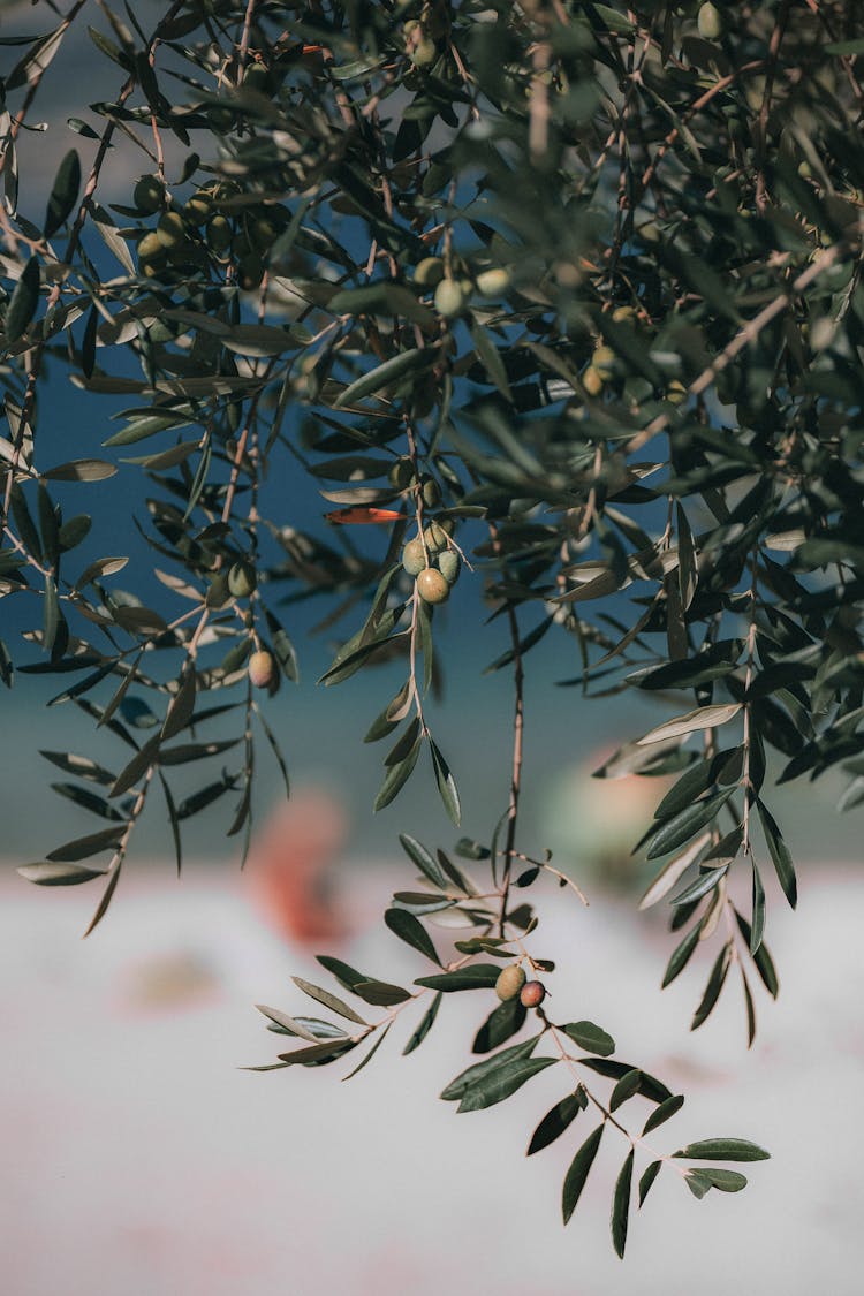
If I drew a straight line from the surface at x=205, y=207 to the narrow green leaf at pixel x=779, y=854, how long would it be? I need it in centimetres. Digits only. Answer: 40.1
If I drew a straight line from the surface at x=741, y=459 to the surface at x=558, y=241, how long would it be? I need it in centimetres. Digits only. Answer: 16.0
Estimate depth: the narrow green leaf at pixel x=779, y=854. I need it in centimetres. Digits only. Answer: 87.1
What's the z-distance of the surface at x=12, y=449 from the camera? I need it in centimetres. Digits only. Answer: 90.8
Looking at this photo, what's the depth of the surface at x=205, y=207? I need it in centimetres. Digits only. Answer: 87.6
